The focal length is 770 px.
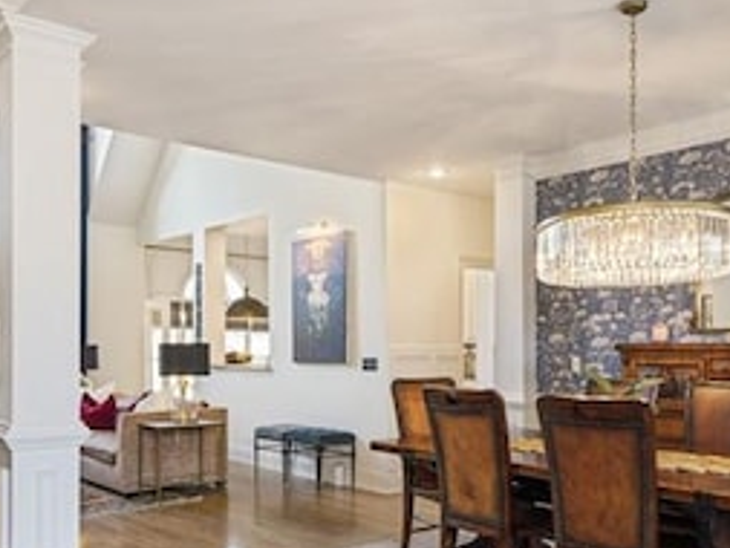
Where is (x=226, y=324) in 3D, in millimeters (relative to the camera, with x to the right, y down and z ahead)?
(-1540, 620, 8854)

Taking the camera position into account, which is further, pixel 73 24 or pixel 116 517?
pixel 116 517

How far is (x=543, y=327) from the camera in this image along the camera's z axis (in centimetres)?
590

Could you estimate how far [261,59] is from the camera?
4.08 m

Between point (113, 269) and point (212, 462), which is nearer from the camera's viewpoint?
point (212, 462)

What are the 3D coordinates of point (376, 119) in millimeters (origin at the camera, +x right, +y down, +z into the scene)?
(99, -966, 5075)

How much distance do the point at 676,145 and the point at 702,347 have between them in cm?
151

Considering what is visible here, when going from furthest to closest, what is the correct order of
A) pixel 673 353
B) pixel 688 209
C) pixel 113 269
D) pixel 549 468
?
pixel 113 269
pixel 673 353
pixel 688 209
pixel 549 468

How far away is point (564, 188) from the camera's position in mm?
5868

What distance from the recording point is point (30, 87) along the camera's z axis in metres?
3.68

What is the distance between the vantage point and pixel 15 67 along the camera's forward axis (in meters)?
3.66

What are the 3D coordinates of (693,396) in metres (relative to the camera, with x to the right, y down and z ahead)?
(1.71, 0.64, 3.82)

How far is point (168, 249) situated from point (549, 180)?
6.55 meters

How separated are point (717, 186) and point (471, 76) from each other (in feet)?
6.04

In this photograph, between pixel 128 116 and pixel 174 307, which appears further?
pixel 174 307

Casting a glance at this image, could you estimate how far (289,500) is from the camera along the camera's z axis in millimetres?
6071

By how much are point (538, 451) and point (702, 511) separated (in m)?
1.13

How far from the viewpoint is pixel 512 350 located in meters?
5.88

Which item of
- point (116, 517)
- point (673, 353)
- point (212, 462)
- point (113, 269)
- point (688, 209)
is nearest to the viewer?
point (688, 209)

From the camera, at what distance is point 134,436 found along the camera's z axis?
20.2ft

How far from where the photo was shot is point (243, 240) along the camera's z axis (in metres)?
10.2

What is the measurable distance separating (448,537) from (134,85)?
3.03 meters

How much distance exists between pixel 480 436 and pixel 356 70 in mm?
2131
